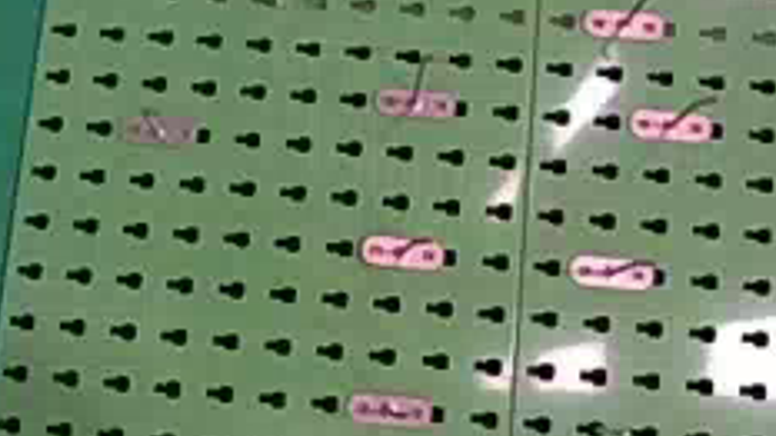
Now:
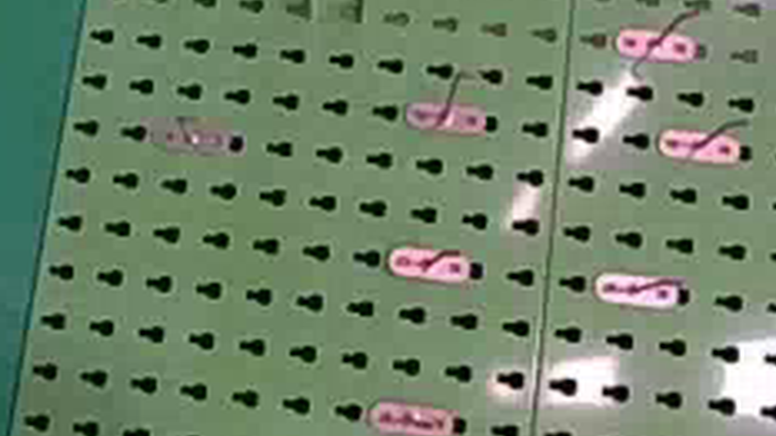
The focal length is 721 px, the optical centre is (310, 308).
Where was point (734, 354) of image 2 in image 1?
[711, 334]
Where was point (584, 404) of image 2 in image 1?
[562, 389]
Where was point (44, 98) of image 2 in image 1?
[7, 95]
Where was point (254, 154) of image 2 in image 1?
[222, 146]
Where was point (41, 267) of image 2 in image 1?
[9, 268]
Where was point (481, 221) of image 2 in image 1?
[454, 207]
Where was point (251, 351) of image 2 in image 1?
[225, 345]
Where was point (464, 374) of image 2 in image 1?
[441, 362]
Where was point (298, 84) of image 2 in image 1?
[264, 74]
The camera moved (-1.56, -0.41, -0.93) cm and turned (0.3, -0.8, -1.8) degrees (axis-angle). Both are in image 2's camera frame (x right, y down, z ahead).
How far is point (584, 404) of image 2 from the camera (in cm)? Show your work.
Match in image 1: (562, 389)
Lens distortion: small
Without the rotation = (562, 389) rotated by (-0.3, 0.8, 1.8) degrees = (571, 401)
Shift in x = 571 - 584 = -13 px
Pixels from centre = 571 - 310 = 261 px
Depth = (focal length * move right - pixels from centre * move ahead) / shift = (721 * (-1.56) - 261 * (-0.93)) / (-13) = (-1124.76 - (-242.73)) / (-13) = -882.03 / (-13) = 67.8 cm
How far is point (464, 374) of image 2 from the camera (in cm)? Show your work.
Match in image 1: (441, 362)
Lens distortion: small
Without the rotation = (441, 362) rotated by (-0.3, 0.8, 1.8) degrees = (450, 370)
Shift in x = 450 - 464 = -14 px
Pixels from centre = 450 - 310 = 140 px
Depth = (focal length * move right - pixels from centre * move ahead) / shift = (721 * (-1.56) - 140 * (-0.93)) / (-14) = (-1124.76 - (-130.2)) / (-14) = -994.56 / (-14) = 71.0 cm
